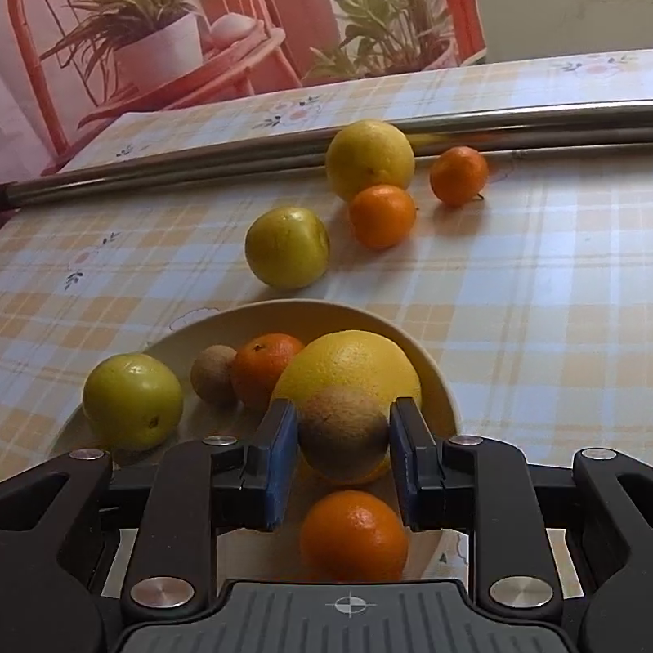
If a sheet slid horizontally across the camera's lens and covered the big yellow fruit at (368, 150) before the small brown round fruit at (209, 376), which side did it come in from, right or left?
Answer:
right
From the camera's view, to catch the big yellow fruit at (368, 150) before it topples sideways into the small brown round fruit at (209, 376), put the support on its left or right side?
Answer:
left
